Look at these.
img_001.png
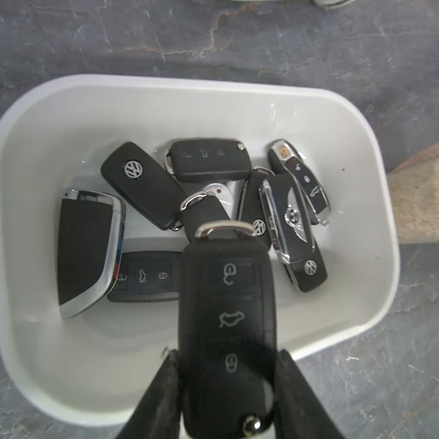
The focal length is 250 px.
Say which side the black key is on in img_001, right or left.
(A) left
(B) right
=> A
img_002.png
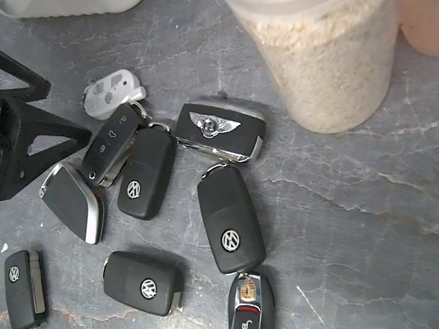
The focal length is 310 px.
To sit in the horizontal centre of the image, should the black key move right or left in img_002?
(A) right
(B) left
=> A
